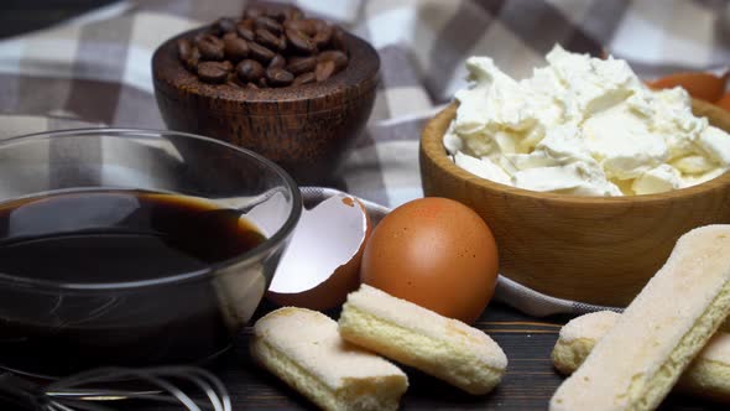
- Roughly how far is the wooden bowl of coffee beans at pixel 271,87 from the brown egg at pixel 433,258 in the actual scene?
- 11.9 centimetres
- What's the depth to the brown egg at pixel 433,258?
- 50.3 centimetres
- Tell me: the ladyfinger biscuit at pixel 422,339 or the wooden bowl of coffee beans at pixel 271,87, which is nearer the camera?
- the ladyfinger biscuit
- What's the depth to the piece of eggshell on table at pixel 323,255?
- 54.2 centimetres
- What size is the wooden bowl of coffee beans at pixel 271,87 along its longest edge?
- 8.7 centimetres
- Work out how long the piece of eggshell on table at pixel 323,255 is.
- 4.4 centimetres
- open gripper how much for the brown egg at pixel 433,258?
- 4.4 centimetres
